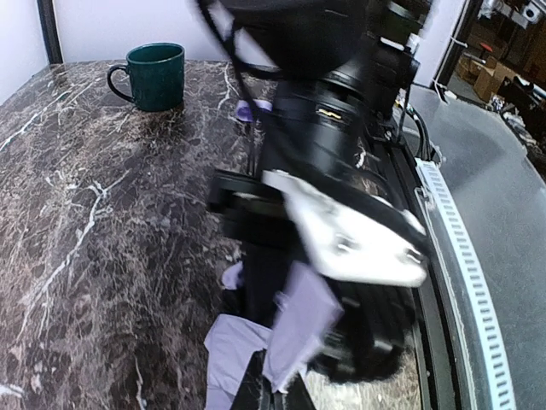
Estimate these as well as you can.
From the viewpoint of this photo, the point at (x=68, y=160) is 326 millimeters away.
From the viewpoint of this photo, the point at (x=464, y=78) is 3061 millimeters away.
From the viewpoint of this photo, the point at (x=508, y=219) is 354 millimeters away.
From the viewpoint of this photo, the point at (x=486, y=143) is 510 millimeters away.
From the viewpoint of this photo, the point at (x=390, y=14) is 133 millimeters away.
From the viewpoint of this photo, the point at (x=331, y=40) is 91 millimeters away.
